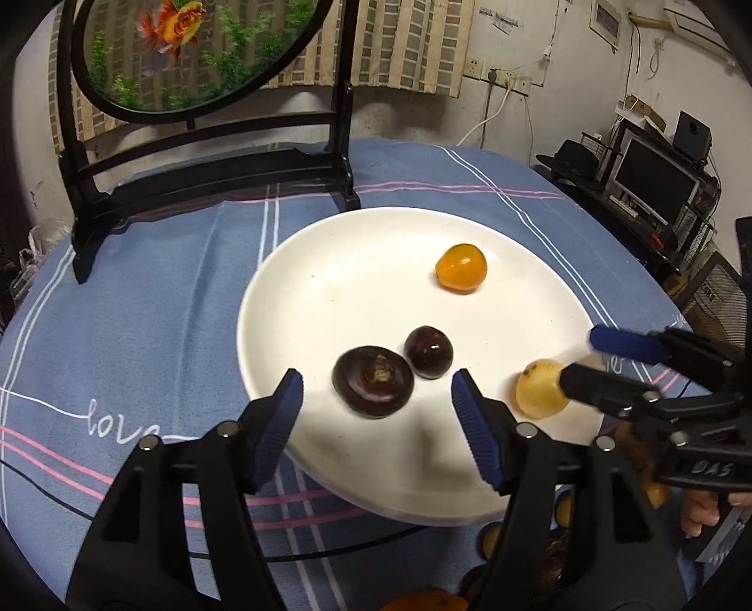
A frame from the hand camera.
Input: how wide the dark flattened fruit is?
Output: 4.2 centimetres
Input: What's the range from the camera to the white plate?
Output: 22.1 centimetres
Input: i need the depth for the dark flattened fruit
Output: 14.1 centimetres
